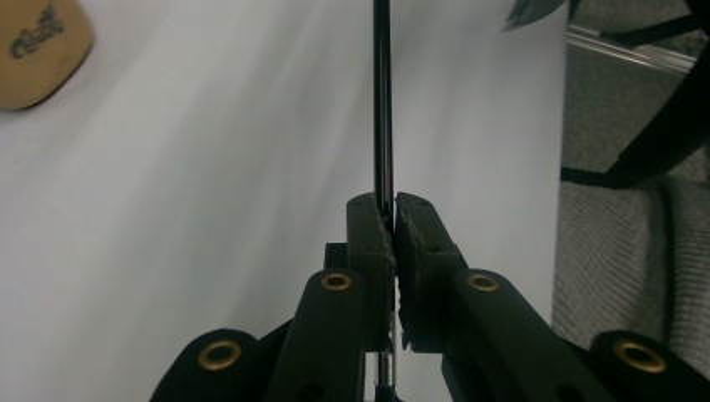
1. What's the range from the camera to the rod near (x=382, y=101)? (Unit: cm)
10.2 centimetres
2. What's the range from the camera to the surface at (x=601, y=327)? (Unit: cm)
27.1 centimetres
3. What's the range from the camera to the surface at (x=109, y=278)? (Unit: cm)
17.6 centimetres
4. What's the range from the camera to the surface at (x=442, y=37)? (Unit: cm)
25.8 centimetres
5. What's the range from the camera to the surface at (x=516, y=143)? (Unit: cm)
22.9 centimetres
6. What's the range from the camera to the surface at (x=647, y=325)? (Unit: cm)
26.5 centimetres
